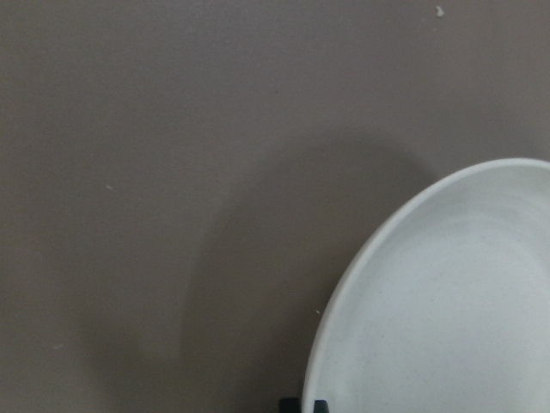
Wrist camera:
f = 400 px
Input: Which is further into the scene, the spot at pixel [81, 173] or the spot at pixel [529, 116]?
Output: the spot at pixel [529, 116]
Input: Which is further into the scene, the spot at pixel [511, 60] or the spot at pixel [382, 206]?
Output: the spot at pixel [511, 60]
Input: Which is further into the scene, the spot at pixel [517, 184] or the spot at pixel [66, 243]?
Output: the spot at pixel [517, 184]
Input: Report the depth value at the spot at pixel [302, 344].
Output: 7.1 in
